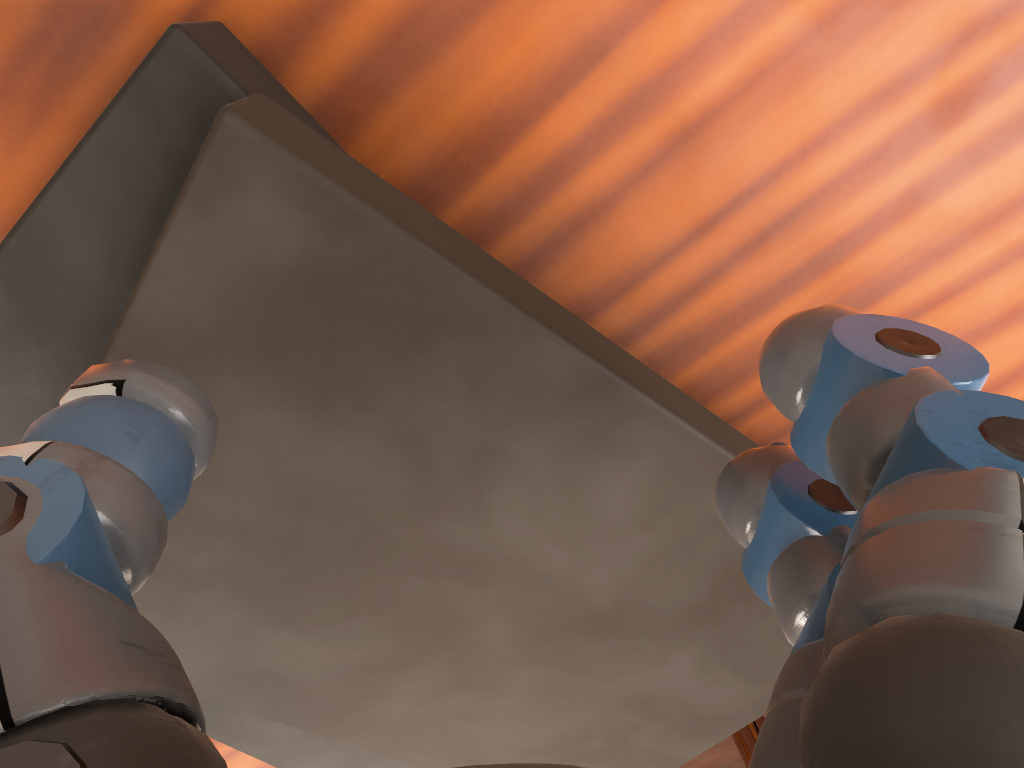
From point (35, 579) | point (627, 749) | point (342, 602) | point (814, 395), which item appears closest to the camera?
point (35, 579)

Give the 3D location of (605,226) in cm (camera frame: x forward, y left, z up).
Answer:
(18.7, -2.9, 4.8)

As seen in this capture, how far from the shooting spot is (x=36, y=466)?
0.251 feet

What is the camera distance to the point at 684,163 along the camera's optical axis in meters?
0.178

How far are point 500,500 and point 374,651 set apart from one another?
8.0 centimetres

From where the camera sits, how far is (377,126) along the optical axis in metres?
0.170

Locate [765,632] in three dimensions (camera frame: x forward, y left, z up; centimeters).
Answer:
(21.3, -8.8, -8.7)

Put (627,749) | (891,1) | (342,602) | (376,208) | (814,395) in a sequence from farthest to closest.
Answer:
(627,749) → (342,602) → (891,1) → (376,208) → (814,395)

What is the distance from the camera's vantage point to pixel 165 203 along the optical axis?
0.151 m

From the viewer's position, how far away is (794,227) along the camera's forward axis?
0.623 ft

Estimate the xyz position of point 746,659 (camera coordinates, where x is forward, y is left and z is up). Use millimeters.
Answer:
(221, -85, -100)

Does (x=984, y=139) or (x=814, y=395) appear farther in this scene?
(x=984, y=139)

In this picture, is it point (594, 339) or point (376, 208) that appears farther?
point (594, 339)

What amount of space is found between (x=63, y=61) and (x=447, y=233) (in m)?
0.111

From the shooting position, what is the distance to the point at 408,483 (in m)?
0.170

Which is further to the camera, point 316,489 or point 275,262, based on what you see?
point 316,489

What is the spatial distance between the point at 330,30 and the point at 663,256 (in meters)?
0.113

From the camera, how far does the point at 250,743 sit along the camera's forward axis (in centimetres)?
27.9

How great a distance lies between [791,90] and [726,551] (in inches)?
5.34

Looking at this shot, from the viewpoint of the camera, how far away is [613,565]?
0.192m

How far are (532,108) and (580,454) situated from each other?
9.6cm

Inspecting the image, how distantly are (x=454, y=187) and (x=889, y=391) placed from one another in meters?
0.132

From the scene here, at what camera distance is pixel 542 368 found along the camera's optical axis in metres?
0.153
